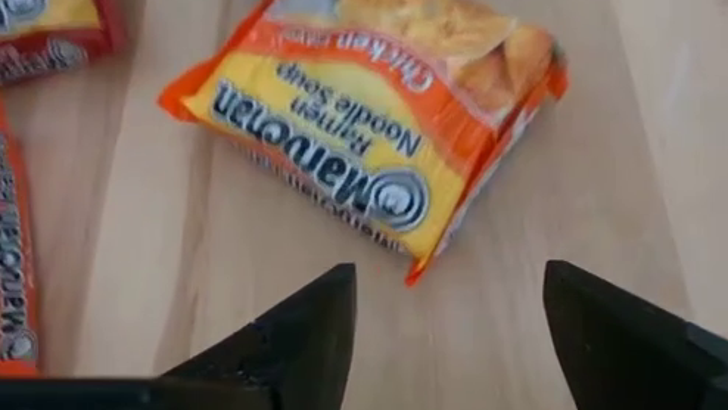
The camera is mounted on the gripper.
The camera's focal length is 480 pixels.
Q: How much is the distance from the surface at (616,124) to the surface at (469,356)?
1) 0.053 meters 2) 0.113 meters
A: 2)
Q: How much is the distance from the surface at (644,310) to the surface at (609,177)?
1) 0.123 meters 2) 0.201 meters
A: 1)
Q: How much is the distance from the surface at (208,106) to the surface at (342,273)?
1) 0.211 meters 2) 0.070 meters 3) 0.367 meters 4) 0.121 meters
A: 4)
Q: Which of the surface at (616,124) and the surface at (644,310) is at the greater distance from the camera?
1) the surface at (616,124) 2) the surface at (644,310)
A: 1)
Q: How far from the camera would you say the surface at (609,177) is?
1) 0.183 meters 2) 0.375 meters 3) 0.769 meters
A: 1)
Q: quick check: the surface at (560,118) or the surface at (469,356) closer to cam?
1) the surface at (469,356) 2) the surface at (560,118)
A: 1)
